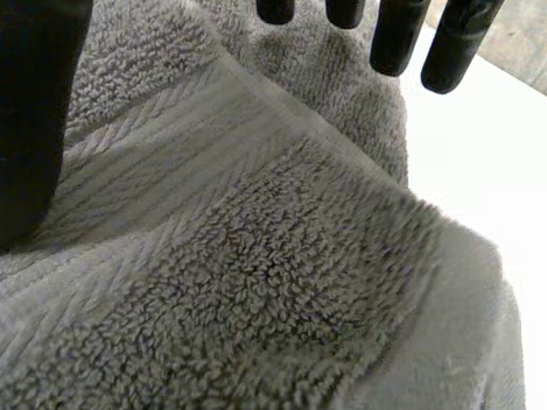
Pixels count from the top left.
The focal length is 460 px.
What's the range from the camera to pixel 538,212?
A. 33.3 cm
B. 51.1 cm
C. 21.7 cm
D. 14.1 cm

A

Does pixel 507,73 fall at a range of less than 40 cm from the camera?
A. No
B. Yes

A

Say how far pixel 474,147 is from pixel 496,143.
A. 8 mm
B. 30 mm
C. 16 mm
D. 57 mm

B

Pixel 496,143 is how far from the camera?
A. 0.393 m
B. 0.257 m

A

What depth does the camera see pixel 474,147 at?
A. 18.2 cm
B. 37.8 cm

B

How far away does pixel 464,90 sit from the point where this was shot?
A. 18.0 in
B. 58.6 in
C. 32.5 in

A

